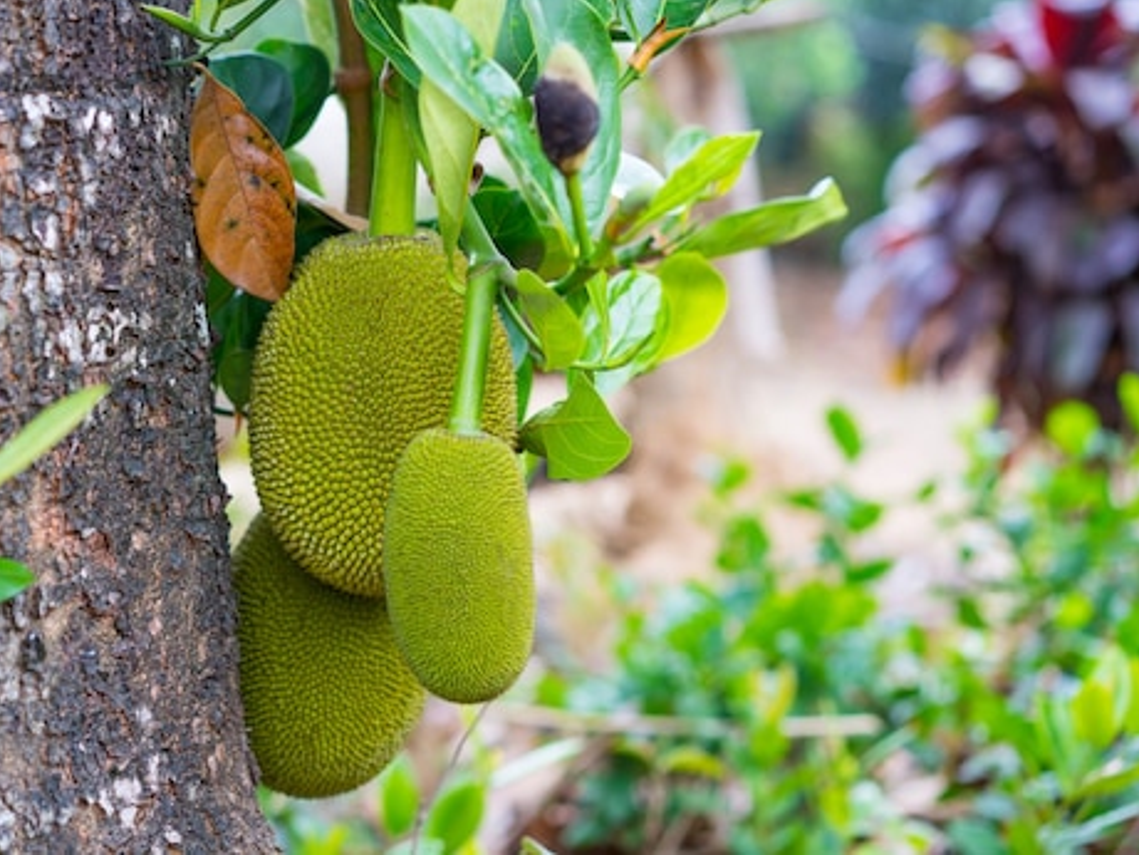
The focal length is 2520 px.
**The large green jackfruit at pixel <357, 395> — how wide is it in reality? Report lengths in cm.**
roughly 14.8 cm

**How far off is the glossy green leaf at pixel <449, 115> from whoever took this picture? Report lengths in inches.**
49.1 in or so.

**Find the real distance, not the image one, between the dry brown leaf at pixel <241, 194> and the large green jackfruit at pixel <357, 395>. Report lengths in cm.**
My estimate is 13.3 cm.

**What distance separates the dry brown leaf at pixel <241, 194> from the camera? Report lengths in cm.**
I'd say 141.2 cm.

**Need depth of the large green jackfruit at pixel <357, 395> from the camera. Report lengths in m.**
Maybe 1.381 m.

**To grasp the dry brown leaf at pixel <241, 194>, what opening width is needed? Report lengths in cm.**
It's about 5.4 cm across.

